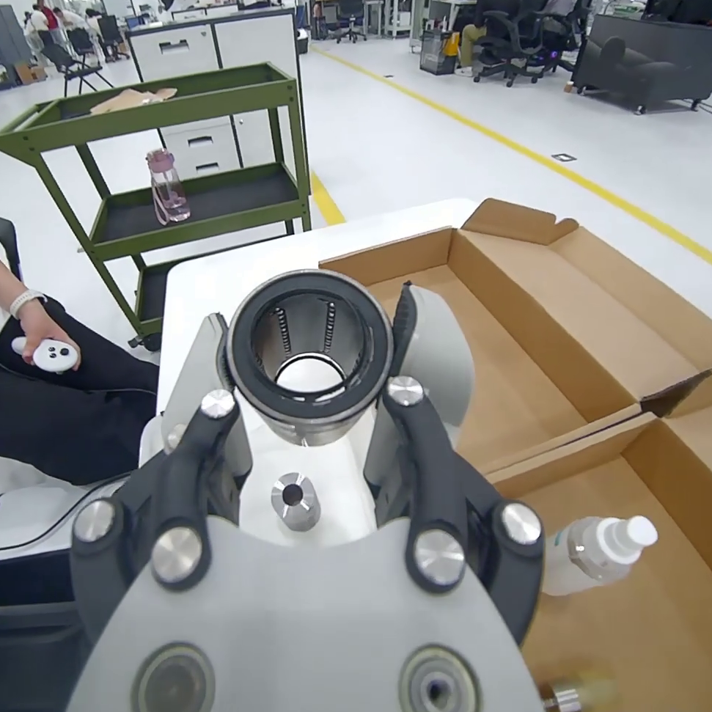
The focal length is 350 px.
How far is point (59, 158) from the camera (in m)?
2.829
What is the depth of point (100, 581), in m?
0.059
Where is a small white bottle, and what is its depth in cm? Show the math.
Location: (595, 550)
Endpoints: (588, 518), (605, 584)
Apparent size = √((605 − 588)² + (584 − 518)²) = 68 px
Actual size ≈ 3.9 cm
Depth = focal length × actual size / apparent size = 350 × 3.9 / 68 = 20.1 cm
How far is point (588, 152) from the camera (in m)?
2.171
